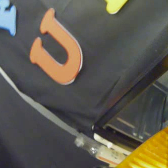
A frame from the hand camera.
Prompt: Guess how far the spot at (147, 135) is from the lens. Answer in cm.
Response: It's 27.0 cm away.

Prompt: Not the pixel distance, the real one: how far is the spot at (147, 76) from the spot at (147, 135)? Answer in cm.
Response: Best guess: 16.6 cm.

Prompt: Of the spot at (130, 146) and the spot at (80, 23), is the latter farther from the camera? Reply YES or NO.
Response: YES.

Prompt: Guess how far the spot at (147, 76) is from the lens. Answer in cm.
Response: Roughly 16.0 cm from the viewpoint.

Prompt: What distance is the spot at (142, 124) from the camera at? Answer in cm.
Response: Looks like 28.7 cm.

Prompt: Which has the larger distance to the camera, the spot at (70, 36) or the spot at (97, 106)?
Response: The more distant is the spot at (97, 106).

Prompt: How distant is the spot at (142, 124) from the spot at (97, 106)? Answer in cm.
Response: About 45.0 cm, straight-line.

